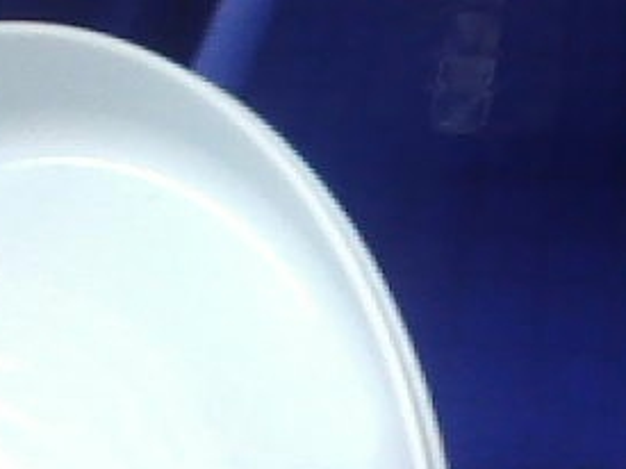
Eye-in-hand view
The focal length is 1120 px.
- depth from camera for the spot at pixel [203, 5]
I need it in centimeters.
= 64.7
- Of the spot at pixel [258, 449] and the spot at pixel [472, 58], which has the smaller depth?
= spot at pixel [258, 449]
- what is distance of the spot at pixel [442, 306] to the camera
I need it in centimeters.
= 46.3
- From this vantage point, how far off is the spot at pixel [139, 388]? I need it in centimeters.
= 15.7
- At what distance from the camera does the spot at pixel [283, 461] appear? I need it in centimeters.
= 14.3
